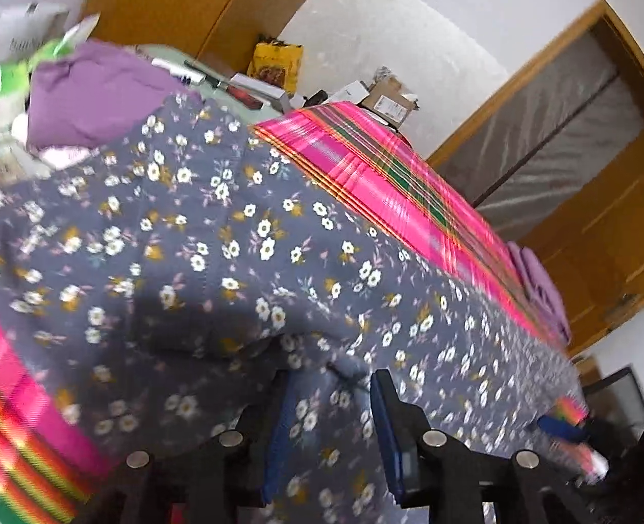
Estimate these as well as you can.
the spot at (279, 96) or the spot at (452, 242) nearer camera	spot at (452, 242)
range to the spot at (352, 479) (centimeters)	11
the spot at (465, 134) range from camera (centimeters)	127
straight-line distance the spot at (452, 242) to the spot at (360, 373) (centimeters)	30
